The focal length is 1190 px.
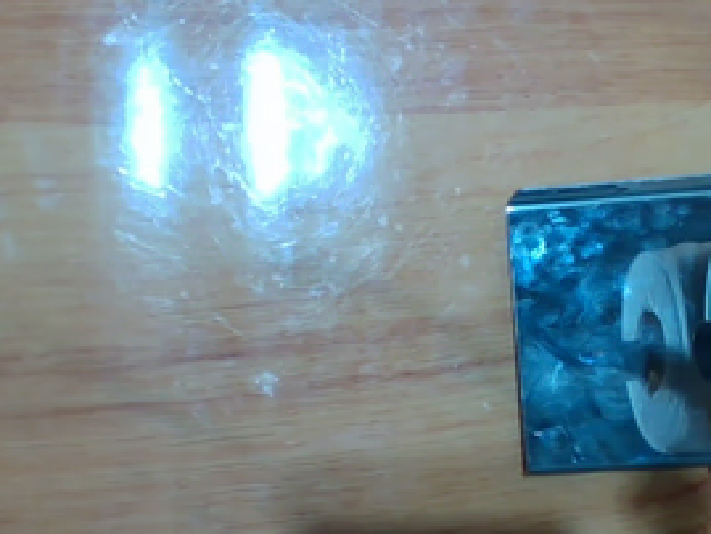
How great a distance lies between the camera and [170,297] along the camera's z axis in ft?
1.39

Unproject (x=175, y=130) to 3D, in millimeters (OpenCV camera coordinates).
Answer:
(-64, -48, 424)

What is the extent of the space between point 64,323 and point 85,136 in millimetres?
67

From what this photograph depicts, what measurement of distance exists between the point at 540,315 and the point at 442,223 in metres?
0.05

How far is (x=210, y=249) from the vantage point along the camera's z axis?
423mm

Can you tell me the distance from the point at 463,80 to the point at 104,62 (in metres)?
0.13

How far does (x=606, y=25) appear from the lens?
43.4cm

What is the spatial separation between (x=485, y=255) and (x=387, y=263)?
3.5 cm

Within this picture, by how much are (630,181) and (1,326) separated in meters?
0.23

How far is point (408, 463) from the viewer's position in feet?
1.40

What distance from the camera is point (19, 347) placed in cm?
41.8

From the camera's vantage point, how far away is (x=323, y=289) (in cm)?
42.5

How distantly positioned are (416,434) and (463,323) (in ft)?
0.14

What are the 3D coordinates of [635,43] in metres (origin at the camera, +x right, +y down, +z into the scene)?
(0.098, -0.078, 0.434)

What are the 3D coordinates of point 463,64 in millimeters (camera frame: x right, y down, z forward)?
(38, -71, 431)

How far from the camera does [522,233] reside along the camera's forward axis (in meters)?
0.43

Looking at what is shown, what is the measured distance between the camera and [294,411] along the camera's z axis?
1.390ft

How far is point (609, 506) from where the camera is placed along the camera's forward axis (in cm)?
43.0
